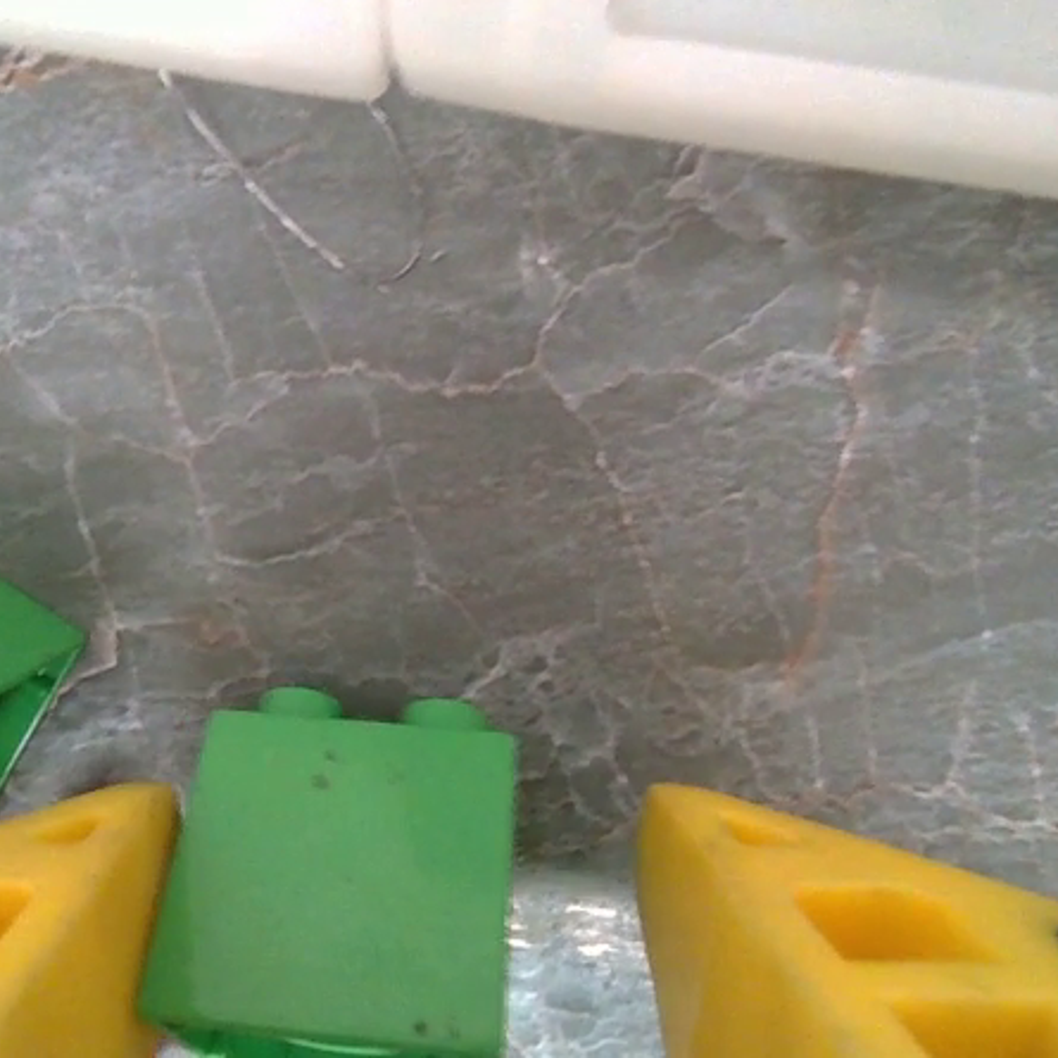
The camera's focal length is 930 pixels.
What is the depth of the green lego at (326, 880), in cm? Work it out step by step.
Real size: about 3.1 cm
Opposite edges: (171, 875), (509, 888)
Apparent size = sqrt((509 - 171)^2 + (888 - 875)^2) = 338 px
Depth = focal length * real size / apparent size = 930 * 3.1 / 338 = 8.5 cm
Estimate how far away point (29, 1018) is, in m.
0.058
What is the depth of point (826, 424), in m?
0.098
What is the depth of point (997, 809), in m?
0.100
